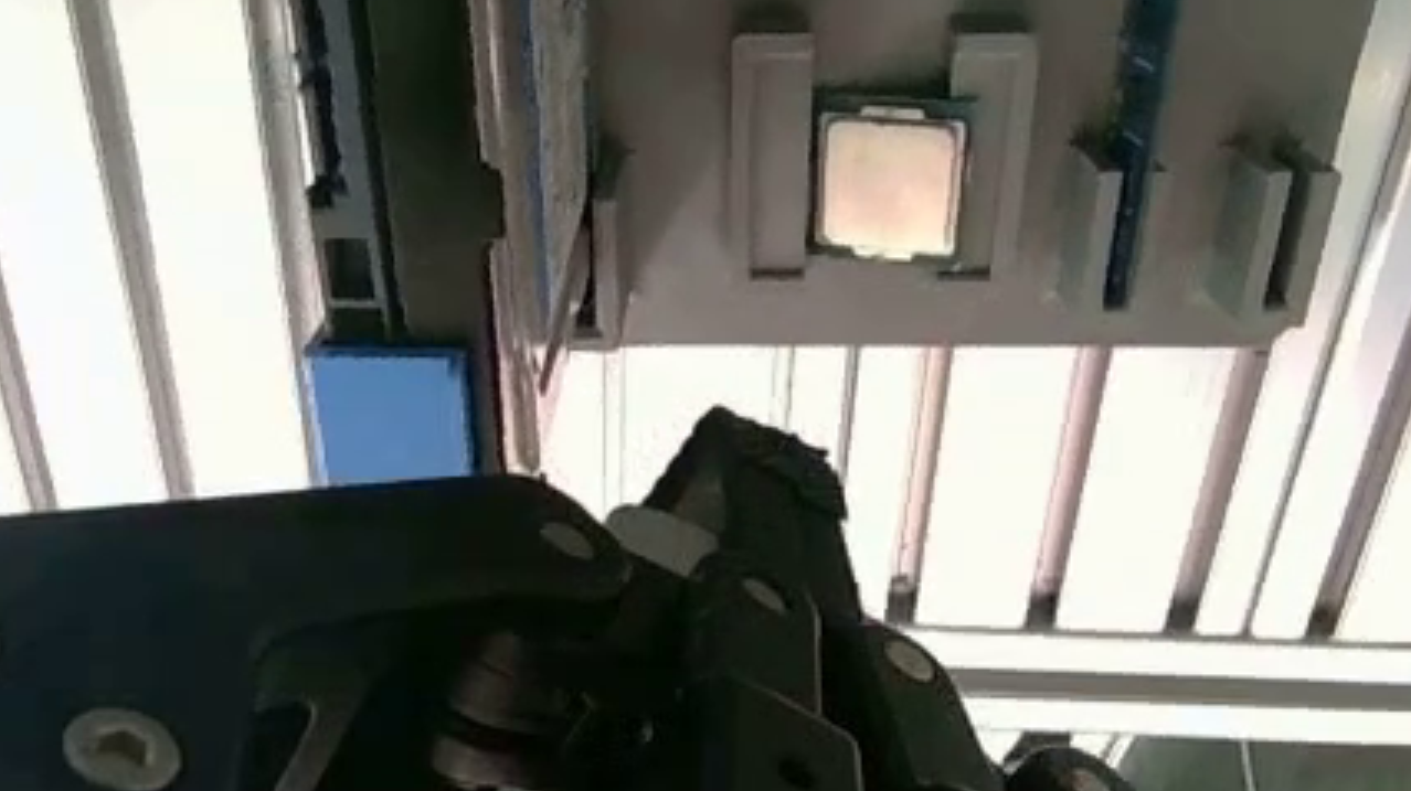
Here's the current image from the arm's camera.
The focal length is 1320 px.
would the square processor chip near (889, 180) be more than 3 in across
no

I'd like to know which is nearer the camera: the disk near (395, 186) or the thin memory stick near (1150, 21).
disk

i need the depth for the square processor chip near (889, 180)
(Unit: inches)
11

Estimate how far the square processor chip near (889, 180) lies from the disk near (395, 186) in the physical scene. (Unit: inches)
6

